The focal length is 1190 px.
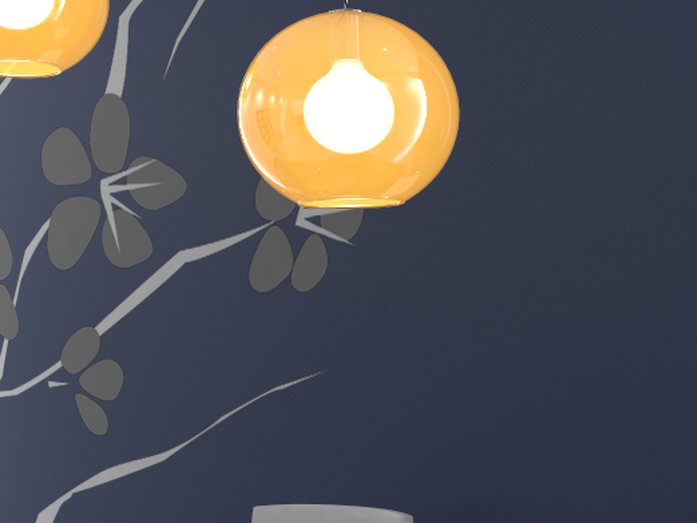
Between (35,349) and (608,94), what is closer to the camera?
(608,94)

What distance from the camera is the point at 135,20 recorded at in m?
4.45

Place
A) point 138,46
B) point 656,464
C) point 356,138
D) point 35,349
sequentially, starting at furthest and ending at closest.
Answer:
1. point 35,349
2. point 138,46
3. point 656,464
4. point 356,138

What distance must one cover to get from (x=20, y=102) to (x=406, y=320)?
2.02 metres

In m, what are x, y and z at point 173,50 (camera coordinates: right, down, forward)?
(-0.62, -0.76, 4.33)

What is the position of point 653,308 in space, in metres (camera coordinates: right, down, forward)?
(0.84, 0.13, 3.20)

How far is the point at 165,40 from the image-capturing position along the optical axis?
4353 mm

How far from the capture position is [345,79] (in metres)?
1.76

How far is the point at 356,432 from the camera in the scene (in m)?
3.80

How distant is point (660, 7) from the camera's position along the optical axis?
126 inches

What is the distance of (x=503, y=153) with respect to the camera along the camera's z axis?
11.5ft

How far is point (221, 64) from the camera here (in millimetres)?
4188

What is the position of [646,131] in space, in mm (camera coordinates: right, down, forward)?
(824, -359, 3227)

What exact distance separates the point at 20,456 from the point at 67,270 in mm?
775

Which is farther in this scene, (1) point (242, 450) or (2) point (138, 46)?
(2) point (138, 46)

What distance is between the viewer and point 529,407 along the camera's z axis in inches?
135

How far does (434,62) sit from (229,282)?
239 cm

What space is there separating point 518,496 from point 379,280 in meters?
0.81

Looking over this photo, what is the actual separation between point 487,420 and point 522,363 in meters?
0.21

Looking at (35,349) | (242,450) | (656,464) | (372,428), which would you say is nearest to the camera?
(656,464)

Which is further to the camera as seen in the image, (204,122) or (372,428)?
(204,122)

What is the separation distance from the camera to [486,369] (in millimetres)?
3520

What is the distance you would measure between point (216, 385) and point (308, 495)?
534 mm
